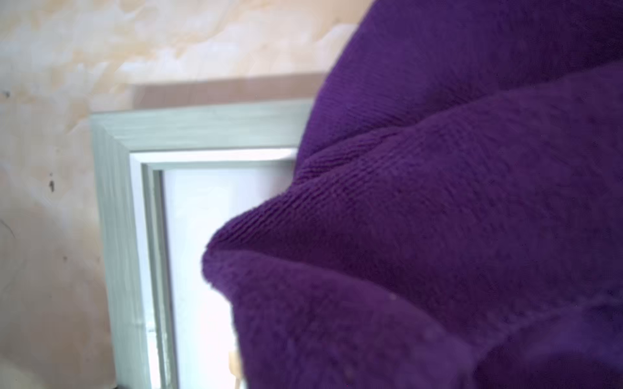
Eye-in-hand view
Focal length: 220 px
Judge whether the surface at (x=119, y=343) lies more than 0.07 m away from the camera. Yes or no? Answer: yes
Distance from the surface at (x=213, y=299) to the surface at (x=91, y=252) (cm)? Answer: 8.5 cm
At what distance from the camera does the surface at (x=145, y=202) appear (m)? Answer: 0.110 m
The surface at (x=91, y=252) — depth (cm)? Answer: 13.2 cm
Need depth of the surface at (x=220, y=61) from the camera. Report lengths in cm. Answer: 10.9 cm
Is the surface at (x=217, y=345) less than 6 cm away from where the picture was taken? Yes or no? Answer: no
